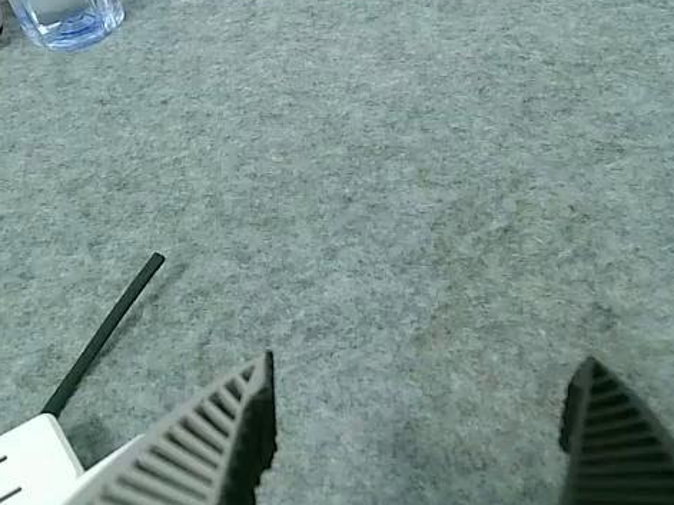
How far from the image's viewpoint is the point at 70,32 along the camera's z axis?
0.39 meters

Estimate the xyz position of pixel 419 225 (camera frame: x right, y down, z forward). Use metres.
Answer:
(0.035, -0.011, 0.271)

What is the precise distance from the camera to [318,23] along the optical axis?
1.269 ft

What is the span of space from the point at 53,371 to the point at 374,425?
12.2 centimetres

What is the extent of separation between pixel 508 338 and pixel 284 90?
0.19 m

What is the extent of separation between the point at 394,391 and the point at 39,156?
22.3 centimetres

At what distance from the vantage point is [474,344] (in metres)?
0.23

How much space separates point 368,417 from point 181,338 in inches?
3.11

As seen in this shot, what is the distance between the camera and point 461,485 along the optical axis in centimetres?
19.8

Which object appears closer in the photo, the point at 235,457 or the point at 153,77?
the point at 235,457

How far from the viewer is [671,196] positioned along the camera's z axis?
267 millimetres

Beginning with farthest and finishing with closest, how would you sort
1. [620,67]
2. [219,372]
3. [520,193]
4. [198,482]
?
[620,67], [520,193], [219,372], [198,482]

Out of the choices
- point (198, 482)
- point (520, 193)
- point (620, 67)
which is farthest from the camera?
point (620, 67)

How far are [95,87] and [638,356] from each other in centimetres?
30.7

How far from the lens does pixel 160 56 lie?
381 millimetres

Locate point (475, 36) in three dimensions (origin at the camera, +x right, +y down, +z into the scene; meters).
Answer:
(0.077, -0.120, 0.360)

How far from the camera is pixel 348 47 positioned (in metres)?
0.37

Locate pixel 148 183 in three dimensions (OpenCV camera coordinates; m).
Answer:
(-0.089, -0.032, 0.307)

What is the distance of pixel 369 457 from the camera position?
0.678ft

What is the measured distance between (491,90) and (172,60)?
0.18 meters

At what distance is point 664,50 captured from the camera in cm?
33.3

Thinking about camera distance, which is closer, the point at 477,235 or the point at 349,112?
the point at 477,235

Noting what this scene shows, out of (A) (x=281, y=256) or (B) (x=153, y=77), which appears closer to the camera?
(A) (x=281, y=256)
